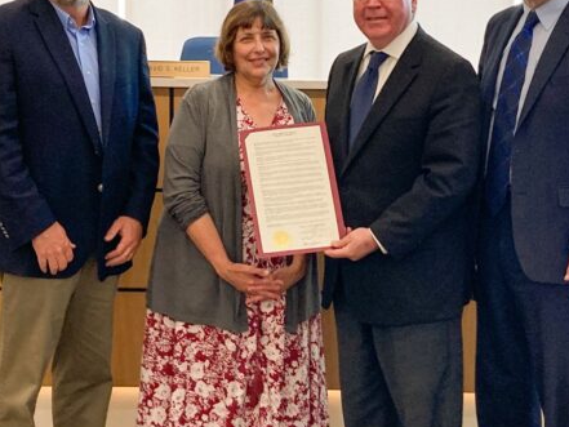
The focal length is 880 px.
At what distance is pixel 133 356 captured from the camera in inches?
124

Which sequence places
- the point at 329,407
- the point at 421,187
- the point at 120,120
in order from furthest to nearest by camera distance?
1. the point at 329,407
2. the point at 120,120
3. the point at 421,187

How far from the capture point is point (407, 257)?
2.22 meters

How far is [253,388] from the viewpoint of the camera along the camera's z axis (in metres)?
2.62

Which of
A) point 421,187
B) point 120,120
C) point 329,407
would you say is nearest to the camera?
point 421,187

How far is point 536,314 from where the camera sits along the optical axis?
2190 mm

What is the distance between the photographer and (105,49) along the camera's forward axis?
2533mm

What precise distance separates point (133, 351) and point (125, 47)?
1123 millimetres

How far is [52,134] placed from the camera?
2.41 m

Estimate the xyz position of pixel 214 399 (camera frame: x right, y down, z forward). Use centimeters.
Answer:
(-20, 55, 260)

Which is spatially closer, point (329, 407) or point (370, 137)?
point (370, 137)

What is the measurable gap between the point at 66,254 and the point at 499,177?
3.87 feet

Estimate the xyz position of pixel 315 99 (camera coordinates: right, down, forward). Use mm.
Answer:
(108, -395, 3078)

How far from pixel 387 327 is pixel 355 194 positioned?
35 centimetres

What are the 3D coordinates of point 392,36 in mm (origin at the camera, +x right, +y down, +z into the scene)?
(275, -448, 2241)

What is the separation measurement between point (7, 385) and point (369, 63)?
53.1 inches

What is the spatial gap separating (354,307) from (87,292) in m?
0.83

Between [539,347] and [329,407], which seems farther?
[329,407]

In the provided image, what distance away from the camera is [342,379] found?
7.92 ft

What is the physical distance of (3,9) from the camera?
242 cm

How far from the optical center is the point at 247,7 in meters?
2.51

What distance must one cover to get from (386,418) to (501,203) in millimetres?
674
